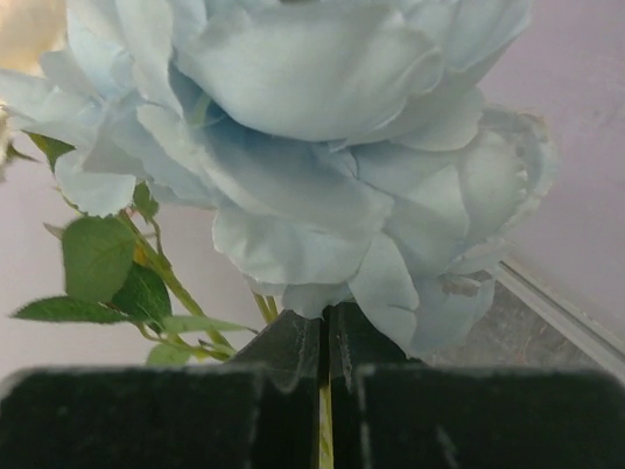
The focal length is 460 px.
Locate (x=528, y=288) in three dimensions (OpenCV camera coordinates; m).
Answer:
(0.274, 0.069, 0.565)

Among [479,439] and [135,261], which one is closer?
[479,439]

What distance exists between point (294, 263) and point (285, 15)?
0.137 feet

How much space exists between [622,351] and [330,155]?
0.534 metres

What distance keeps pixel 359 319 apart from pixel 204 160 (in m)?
0.048

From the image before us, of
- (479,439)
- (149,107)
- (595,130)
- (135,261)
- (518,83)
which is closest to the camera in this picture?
(479,439)

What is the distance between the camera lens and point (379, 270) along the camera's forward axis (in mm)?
86

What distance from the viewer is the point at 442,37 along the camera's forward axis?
0.231ft

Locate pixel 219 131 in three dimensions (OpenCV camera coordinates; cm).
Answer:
(-1.5, -1.7, 7.7)

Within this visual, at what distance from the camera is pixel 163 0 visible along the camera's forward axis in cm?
6.8

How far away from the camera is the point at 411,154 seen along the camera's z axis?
8.3cm

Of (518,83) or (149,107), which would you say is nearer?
(149,107)

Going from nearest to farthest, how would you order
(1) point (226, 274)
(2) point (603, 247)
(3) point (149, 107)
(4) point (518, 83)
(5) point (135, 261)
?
(3) point (149, 107), (5) point (135, 261), (4) point (518, 83), (2) point (603, 247), (1) point (226, 274)

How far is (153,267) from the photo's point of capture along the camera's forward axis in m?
0.198

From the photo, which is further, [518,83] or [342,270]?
[518,83]

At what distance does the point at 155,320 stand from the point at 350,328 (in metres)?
0.120

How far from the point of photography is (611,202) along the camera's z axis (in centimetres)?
37.1

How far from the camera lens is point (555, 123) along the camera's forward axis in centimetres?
36.9

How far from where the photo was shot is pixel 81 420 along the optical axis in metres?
0.033

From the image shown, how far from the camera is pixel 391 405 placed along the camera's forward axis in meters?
0.033

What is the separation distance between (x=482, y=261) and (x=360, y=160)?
0.121 ft

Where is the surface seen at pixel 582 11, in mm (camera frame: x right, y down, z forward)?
(174, -144, 279)

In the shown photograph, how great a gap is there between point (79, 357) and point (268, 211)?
511mm
